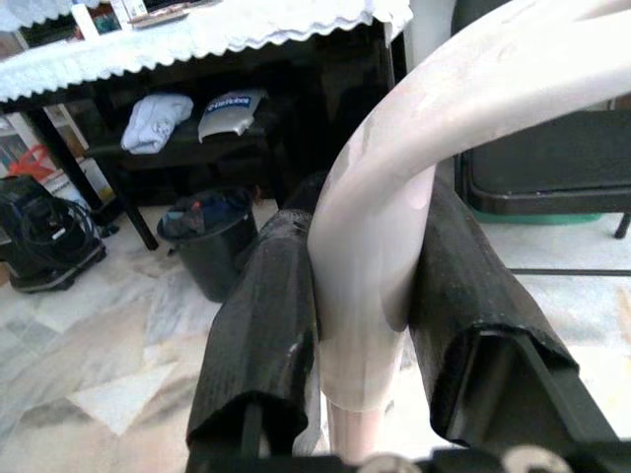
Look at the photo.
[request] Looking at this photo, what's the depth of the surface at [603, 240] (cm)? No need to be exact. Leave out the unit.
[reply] 105
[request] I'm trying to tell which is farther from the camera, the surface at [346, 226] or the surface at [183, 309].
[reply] surface at [183, 309]
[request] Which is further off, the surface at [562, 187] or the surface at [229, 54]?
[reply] surface at [229, 54]
